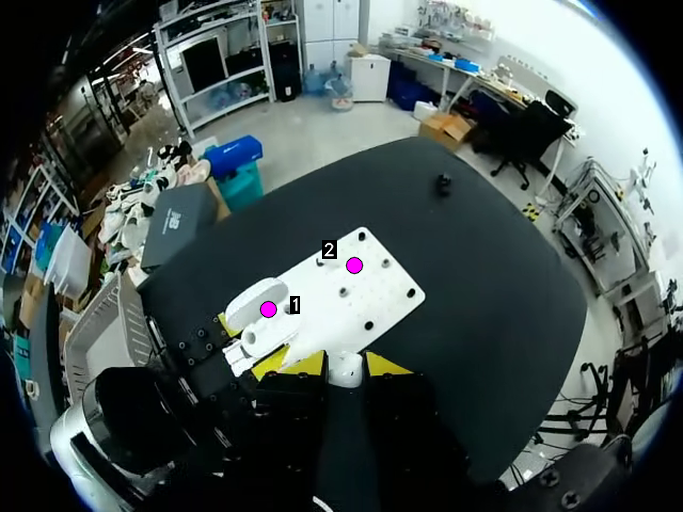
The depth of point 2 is 34.6 centimeters.
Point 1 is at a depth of 14.4 centimeters.
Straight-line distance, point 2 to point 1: 21.5 centimeters.
